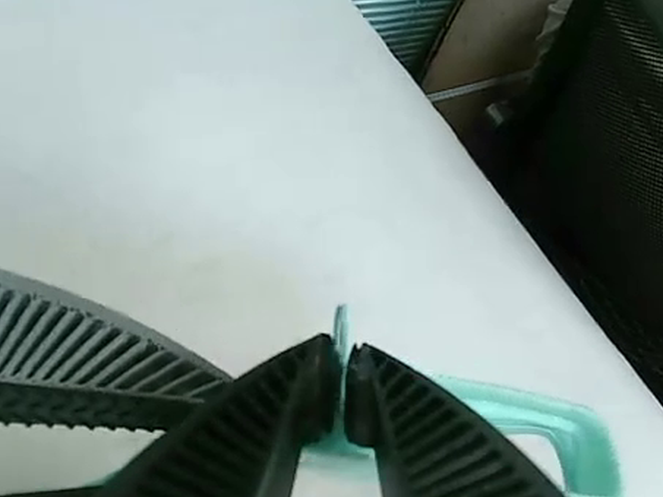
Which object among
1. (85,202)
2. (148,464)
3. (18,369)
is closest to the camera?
(148,464)

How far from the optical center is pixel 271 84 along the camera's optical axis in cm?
46.7

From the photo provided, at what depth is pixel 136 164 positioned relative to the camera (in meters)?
0.394

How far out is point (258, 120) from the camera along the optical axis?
44.7cm

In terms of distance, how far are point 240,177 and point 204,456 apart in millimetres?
333

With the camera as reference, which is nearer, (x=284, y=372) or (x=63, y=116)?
(x=284, y=372)

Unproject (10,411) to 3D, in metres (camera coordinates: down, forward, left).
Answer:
(0.032, 0.135, 0.064)

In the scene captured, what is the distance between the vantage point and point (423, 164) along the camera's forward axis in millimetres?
492

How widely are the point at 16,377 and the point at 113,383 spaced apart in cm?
1.8

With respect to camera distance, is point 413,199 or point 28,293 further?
point 413,199

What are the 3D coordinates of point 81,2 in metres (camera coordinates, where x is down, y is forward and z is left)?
(-0.158, 0.432, 0.160)

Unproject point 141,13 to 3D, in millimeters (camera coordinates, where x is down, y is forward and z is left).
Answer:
(-157, 448, 127)

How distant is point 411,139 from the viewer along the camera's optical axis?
19.64 inches

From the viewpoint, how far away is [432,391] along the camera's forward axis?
0.397 feet

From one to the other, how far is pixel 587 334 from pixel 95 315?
1.347 ft

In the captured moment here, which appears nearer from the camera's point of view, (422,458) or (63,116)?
(422,458)

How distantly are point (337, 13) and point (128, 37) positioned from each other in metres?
0.176

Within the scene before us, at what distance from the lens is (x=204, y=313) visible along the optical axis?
0.367 meters

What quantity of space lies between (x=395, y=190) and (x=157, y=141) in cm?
16.5

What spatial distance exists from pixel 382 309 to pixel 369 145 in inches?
5.08

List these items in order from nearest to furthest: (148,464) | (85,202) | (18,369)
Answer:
(148,464), (18,369), (85,202)

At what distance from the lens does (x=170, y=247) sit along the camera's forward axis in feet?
1.236

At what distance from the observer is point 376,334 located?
40.5cm
